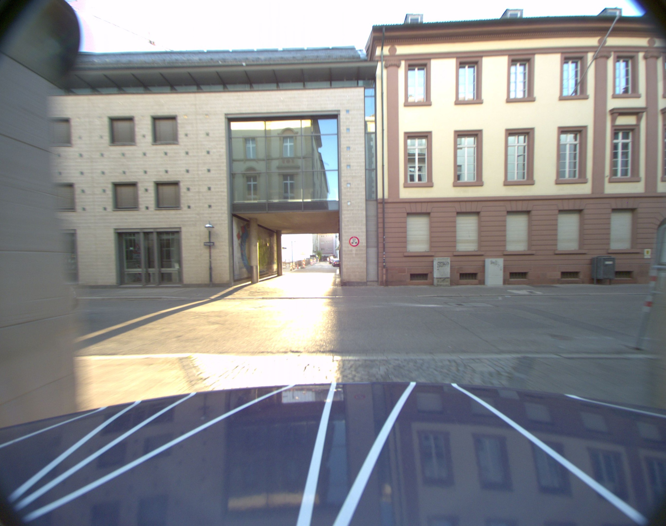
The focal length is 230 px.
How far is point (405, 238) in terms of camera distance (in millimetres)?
12773

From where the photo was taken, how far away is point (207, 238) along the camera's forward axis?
1311 centimetres

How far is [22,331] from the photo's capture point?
3.83 feet

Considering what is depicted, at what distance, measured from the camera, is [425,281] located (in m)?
13.0

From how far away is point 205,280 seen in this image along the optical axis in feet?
43.2

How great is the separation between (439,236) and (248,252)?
11.9 metres

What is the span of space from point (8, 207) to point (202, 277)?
13847mm

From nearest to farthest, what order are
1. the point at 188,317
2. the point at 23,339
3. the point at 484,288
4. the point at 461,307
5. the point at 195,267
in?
the point at 23,339 → the point at 188,317 → the point at 461,307 → the point at 484,288 → the point at 195,267

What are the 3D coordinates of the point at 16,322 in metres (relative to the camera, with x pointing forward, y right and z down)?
(1.15, -1.57, 0.28)

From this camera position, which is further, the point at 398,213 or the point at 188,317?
the point at 398,213

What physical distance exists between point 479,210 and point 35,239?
15031 millimetres

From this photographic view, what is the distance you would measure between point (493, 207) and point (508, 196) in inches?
40.2

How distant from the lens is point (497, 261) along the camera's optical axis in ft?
40.5

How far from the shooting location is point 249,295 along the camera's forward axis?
1156 centimetres

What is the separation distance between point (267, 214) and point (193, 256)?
16.4 feet

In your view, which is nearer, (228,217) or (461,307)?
(461,307)

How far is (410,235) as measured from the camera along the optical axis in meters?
13.0

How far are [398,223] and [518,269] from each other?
6989 millimetres

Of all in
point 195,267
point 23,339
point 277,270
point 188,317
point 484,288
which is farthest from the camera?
point 277,270

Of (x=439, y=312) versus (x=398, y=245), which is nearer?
(x=439, y=312)

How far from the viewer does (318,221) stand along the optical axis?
16.3 meters

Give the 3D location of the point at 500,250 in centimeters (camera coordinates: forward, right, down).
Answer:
(1272, 903, -83)

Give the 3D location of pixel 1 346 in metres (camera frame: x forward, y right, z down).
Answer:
(1.10, -1.56, 0.38)
